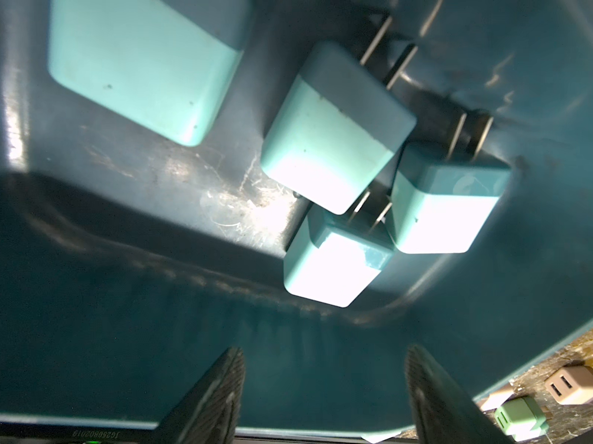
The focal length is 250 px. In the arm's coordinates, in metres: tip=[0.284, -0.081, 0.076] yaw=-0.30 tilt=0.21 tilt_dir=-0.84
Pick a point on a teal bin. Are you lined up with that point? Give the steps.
Teal bin: pixel (133, 233)
Spot straight below the gripper: (310, 288)
Gap right in the picture ≈ -0.082 m
Gap up in the picture ≈ 0.022 m
Picture right, in the arm's axes = (cos(yaw), sin(yaw)) = (cos(-0.30), sin(-0.30)) = (0.955, -0.296)
Picture up, in the arm's axes = (-sin(yaw), cos(yaw)) = (0.296, 0.955)
Move = gap right × picture right + gap up × picture up = -0.082 × (0.955, -0.296) + 0.022 × (0.296, 0.955) = (-0.072, 0.045) m
Goal = tip + move = (0.284, -0.081) + (-0.072, 0.045) = (0.212, -0.036) m
Length of the move = √((-0.072)² + 0.045²) = 0.085 m
Lined up (within 0.02 m)? 0.085 ≥ 0.02, so no
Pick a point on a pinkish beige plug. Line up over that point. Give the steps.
Pinkish beige plug: pixel (575, 384)
Spot straight below the gripper: (310, 288)
Gap right in the picture ≈ 0.311 m
Gap up in the picture ≈ -0.222 m
Picture right, in the arm's axes = (cos(yaw), sin(yaw)) = (cos(-0.30), sin(-0.30)) = (0.955, -0.296)
Picture up, in the arm's axes = (-sin(yaw), cos(yaw)) = (0.296, 0.955)
Move = gap right × picture right + gap up × picture up = 0.311 × (0.955, -0.296) + (-0.222) × (0.296, 0.955) = (0.231, -0.304) m
Goal = tip + move = (0.284, -0.081) + (0.231, -0.304) = (0.515, -0.385) m
Length of the move = √(0.231² + (-0.304)²) = 0.382 m
Already lined up (within 0.02 m)? 0.382 ≥ 0.02, so no
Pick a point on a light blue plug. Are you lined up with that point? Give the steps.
Light blue plug: pixel (343, 125)
Spot straight below the gripper: (310, 288)
Gap right in the picture ≈ 0.012 m
Gap up in the picture ≈ 0.073 m
Picture right, in the arm's axes = (cos(yaw), sin(yaw)) = (cos(-0.30), sin(-0.30)) = (0.955, -0.296)
Picture up, in the arm's axes = (-sin(yaw), cos(yaw)) = (0.296, 0.955)
Move = gap right × picture right + gap up × picture up = 0.012 × (0.955, -0.296) + 0.073 × (0.296, 0.955) = (0.033, 0.066) m
Goal = tip + move = (0.284, -0.081) + (0.033, 0.066) = (0.317, -0.015) m
Length of the move = √(0.033² + 0.066²) = 0.074 m
Lined up (within 0.02 m)? 0.074 ≥ 0.02, so no
